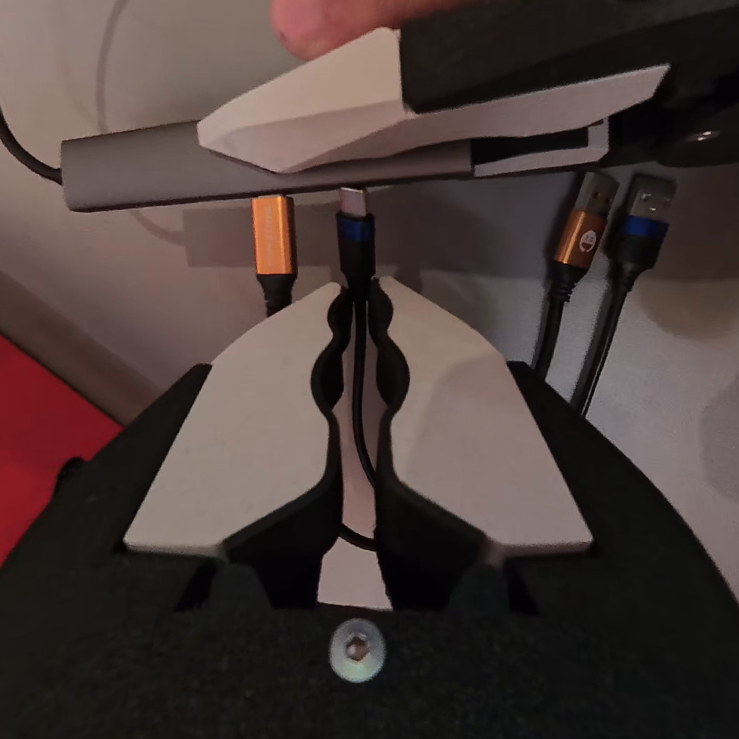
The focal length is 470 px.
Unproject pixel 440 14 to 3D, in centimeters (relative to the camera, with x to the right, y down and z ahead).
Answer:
(1.2, -5.7, 7.0)

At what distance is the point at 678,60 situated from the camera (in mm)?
65

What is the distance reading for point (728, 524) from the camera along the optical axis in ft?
0.583

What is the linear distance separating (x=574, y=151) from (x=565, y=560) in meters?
0.091

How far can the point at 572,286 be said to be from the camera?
0.159m

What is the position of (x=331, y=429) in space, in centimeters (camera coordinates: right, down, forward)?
(-0.6, 1.0, 8.1)

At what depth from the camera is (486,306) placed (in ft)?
0.568

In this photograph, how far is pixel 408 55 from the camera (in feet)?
0.244

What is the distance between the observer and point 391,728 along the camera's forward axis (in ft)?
0.156

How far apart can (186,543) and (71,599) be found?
14 mm

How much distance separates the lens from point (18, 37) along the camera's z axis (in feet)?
0.591

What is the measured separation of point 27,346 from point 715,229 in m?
0.288

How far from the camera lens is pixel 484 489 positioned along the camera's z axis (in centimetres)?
7.3

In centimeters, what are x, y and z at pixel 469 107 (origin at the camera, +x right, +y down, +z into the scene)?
(1.7, -4.5, 7.7)

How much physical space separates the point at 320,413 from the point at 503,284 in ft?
0.361

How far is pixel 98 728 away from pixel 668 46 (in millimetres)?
102

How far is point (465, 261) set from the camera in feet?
0.557
